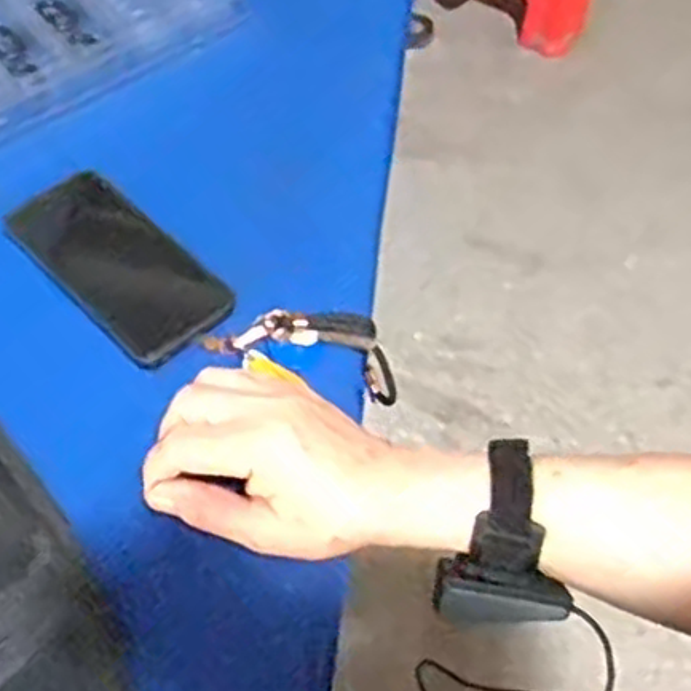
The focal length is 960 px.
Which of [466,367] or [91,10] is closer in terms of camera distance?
[91,10]

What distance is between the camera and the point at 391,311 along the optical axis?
1522 mm

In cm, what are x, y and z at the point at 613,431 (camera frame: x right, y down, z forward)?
(39.4, 12.9, 146.2)

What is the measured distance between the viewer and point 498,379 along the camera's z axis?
1486mm

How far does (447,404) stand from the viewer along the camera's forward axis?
145.9cm

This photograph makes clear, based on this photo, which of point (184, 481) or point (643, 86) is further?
point (643, 86)

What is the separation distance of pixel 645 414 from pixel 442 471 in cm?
105.5

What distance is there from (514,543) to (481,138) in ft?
5.438

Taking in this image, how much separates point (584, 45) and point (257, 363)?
1.605 meters

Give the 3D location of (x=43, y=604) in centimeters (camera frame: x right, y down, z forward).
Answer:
(-16.1, 13.9, 49.8)

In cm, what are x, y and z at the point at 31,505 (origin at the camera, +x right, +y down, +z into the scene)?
(-17.8, 9.0, 52.7)

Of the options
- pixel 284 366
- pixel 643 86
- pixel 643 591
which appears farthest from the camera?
pixel 643 86

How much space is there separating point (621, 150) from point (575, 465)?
1543 millimetres

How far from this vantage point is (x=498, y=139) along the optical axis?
205.4cm

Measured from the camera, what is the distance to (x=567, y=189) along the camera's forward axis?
1851 millimetres

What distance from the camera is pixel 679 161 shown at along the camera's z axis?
1883 millimetres

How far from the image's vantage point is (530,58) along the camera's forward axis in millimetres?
2000

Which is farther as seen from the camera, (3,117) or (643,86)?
(643,86)

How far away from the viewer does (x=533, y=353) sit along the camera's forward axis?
5.044ft

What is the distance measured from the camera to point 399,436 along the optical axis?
1.428m

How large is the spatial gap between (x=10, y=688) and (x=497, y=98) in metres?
1.773

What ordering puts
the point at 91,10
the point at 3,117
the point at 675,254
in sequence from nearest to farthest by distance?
the point at 3,117
the point at 91,10
the point at 675,254

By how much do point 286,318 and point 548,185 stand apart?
132.6cm
